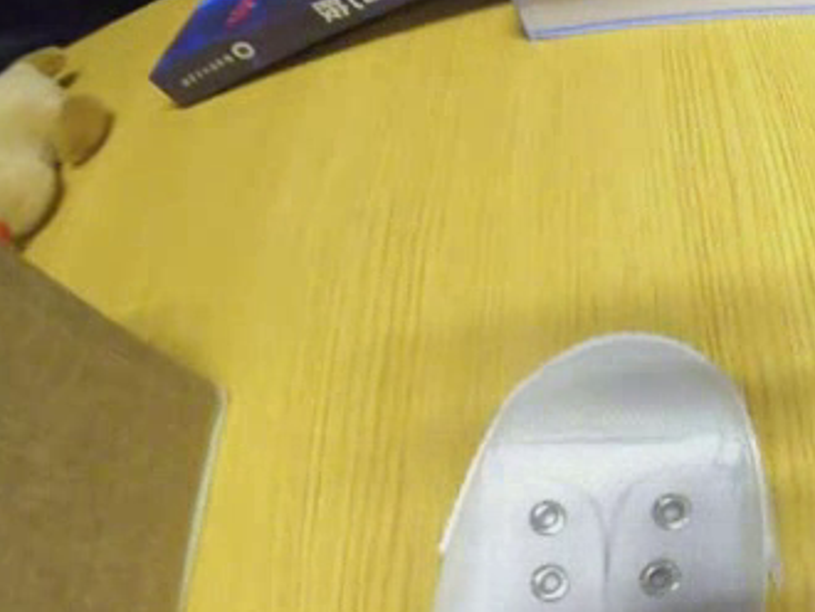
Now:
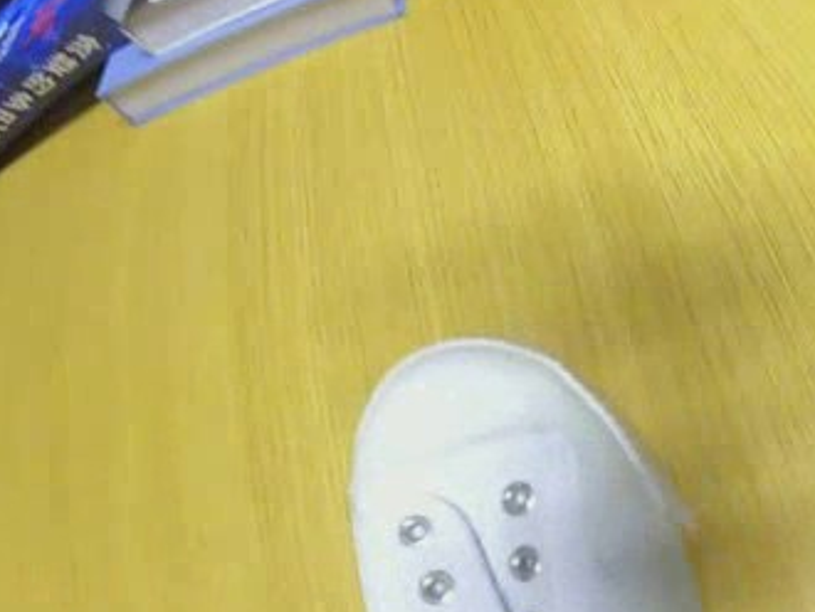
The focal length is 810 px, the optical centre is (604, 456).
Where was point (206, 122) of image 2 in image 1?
[635, 53]
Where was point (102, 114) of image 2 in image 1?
[491, 19]
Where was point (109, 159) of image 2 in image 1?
[493, 65]
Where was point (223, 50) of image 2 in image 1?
out of view
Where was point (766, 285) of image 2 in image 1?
out of view
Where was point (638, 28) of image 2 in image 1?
out of view
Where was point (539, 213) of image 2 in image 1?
out of view
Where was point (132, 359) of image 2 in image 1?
[533, 261]
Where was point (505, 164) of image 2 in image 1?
out of view
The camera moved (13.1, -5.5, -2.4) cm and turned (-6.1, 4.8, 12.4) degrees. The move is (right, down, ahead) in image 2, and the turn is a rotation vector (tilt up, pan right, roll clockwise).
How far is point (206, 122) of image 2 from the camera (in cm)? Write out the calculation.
In image 1: (635, 53)
Lens distortion: too large to triangulate
Depth by eye ≈ 32.8 cm
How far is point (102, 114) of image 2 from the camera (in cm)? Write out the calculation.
In image 1: (491, 19)
Lens distortion: too large to triangulate
Depth by eye ≈ 35.5 cm
